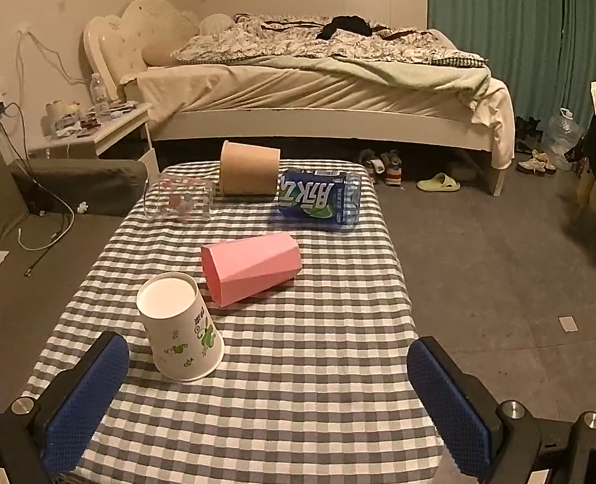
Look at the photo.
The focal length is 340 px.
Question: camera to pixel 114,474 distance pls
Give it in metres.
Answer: 0.190 metres.

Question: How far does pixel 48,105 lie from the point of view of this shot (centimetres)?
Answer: 101.1 centimetres.

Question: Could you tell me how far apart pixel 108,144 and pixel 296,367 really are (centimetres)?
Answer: 120.1 centimetres.

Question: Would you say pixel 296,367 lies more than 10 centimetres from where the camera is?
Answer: Yes.

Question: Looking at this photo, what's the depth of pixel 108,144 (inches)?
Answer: 43.6 inches.

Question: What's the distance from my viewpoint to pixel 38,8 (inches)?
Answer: 33.0 inches.

